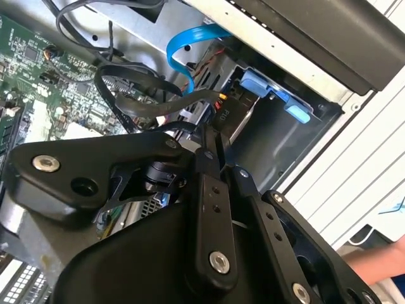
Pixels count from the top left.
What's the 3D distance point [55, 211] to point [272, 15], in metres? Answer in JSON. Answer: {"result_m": 0.123}
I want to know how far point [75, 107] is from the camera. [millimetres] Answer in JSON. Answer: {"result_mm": 293}
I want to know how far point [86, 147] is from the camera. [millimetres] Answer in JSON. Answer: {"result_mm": 86}
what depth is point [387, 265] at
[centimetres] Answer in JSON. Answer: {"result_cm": 57.6}
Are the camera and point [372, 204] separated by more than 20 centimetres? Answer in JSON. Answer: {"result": true}
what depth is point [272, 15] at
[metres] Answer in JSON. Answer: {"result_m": 0.121}
